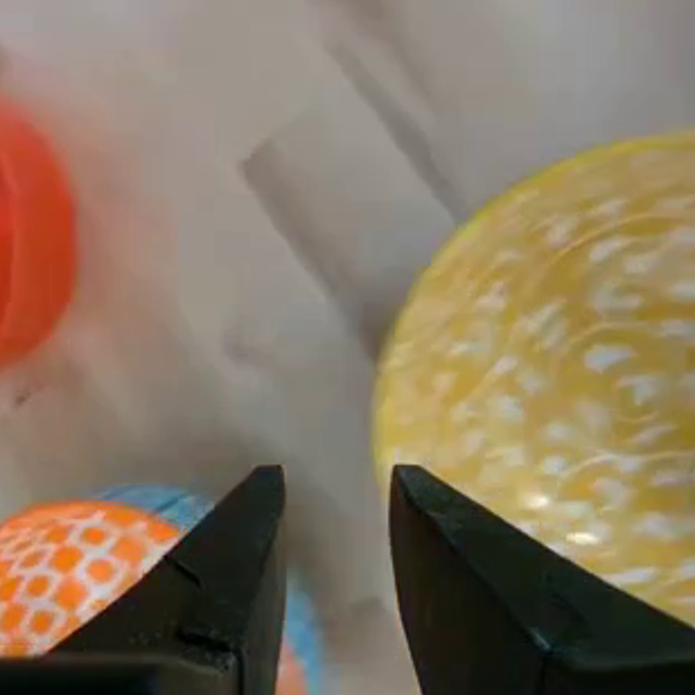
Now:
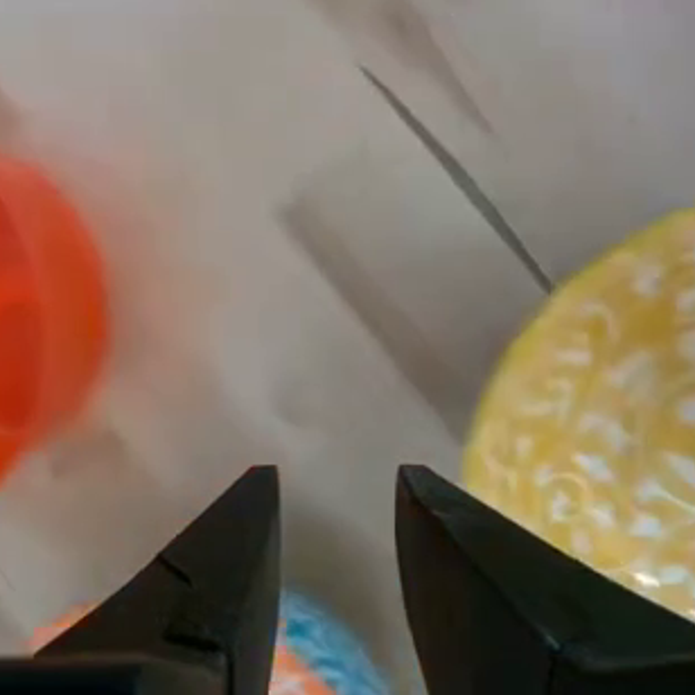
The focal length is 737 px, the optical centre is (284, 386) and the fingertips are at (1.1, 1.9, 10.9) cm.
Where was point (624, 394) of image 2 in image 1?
[537, 341]
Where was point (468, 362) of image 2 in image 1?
[395, 299]
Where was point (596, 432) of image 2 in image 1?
[511, 375]
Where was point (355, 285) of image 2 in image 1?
[305, 234]
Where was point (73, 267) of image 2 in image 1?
[47, 202]
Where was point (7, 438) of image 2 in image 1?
out of view
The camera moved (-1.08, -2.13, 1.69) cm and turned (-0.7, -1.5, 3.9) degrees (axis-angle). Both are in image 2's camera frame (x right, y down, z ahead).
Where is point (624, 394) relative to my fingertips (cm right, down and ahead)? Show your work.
Same point in image 1: (537, 341)
Lens distortion: small
With the camera's turn undone = (537, 341) rotated by (0.7, 1.5, -3.9) degrees = (555, 314)
Shift in y = 314 - 394 = -80 px
Pixels from centre = 314 - 386 = -72 px
Depth = (focal length · move down - pixels from centre · move ahead) / shift = (737 · (-2.13) - (-72) · 1.69) / (-80) = (-1569.81 - (-121.68)) / (-80) = -1448.13 / (-80) = 18.1 cm
Right of the camera = (x - centre x) · depth / focal length = (624 - 284) · 18.1 / 737 = 8.4 cm
Down from the camera = (y - centre y) · depth / focal length = (394 - 386) · 18.1 / 737 = 0.2 cm
Offset = (right, down, depth) - fingertips = (8.4, 0.2, 18.1) - (1.1, 1.9, 10.9) = (7.3, -1.7, 7.2) cm
Would closing now pinch that exact spot? no
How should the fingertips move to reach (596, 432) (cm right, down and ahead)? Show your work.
Same point in image 1: (511, 375)
Lens distortion: small
With the camera's turn undone = (511, 375) rotated by (0.7, 1.5, -3.9) degrees = (531, 350)
Shift in y = 350 - 432 = -82 px
Pixels from centre = 350 - 386 = -36 px
Depth = (focal length · move down - pixels from centre · move ahead) / shift = (737 · (-2.13) - (-36) · 1.69) / (-82) = (-1569.81 - (-60.84)) / (-82) = -1508.97 / (-82) = 18.4 cm
Right of the camera = (x - centre x) · depth / focal length = (596 - 284) · 18.4 / 737 = 7.8 cm
Down from the camera = (y - centre y) · depth / focal length = (432 - 386) · 18.4 / 737 = 1.1 cm
Offset = (right, down, depth) - fingertips = (7.8, 1.1, 18.4) - (1.1, 1.9, 10.9) = (6.7, -0.8, 7.5) cm
Would closing now pinch that exact spot? no
